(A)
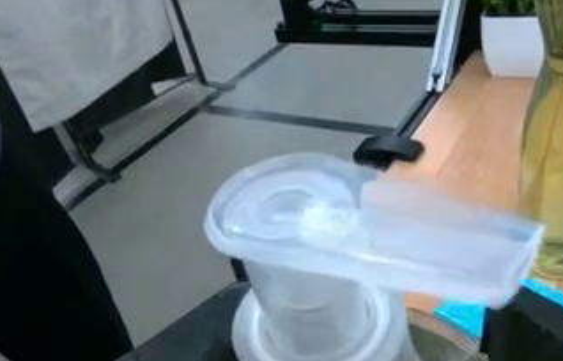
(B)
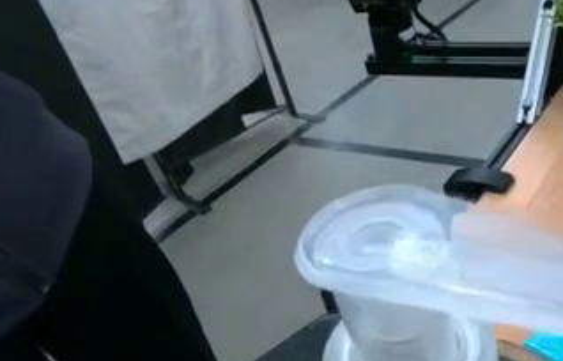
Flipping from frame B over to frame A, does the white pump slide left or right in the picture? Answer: Left
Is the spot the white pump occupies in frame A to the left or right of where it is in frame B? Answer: Left
